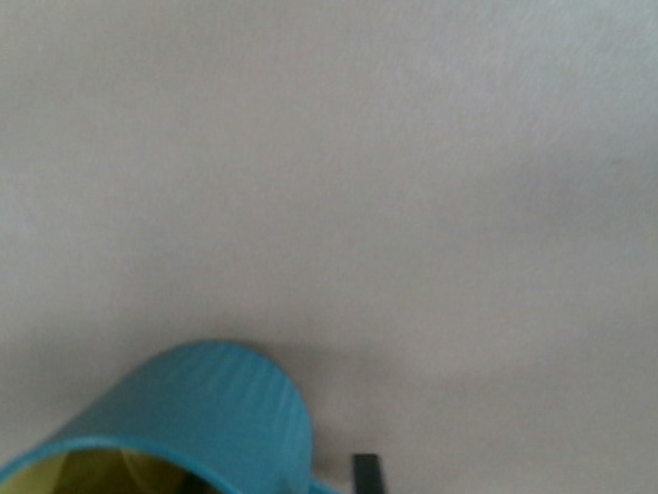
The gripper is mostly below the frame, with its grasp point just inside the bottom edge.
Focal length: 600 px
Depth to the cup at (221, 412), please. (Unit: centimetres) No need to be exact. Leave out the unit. 16
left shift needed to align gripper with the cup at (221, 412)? Yes.
